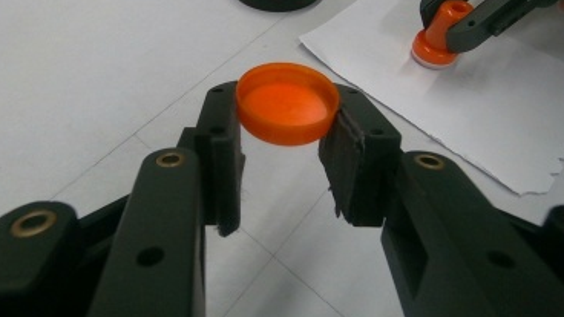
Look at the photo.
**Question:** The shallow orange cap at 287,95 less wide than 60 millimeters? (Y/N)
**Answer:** Y

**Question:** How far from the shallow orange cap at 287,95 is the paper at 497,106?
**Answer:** I'd say 14.2 centimeters.

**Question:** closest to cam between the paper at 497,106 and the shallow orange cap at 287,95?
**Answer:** The shallow orange cap is the nearer one.

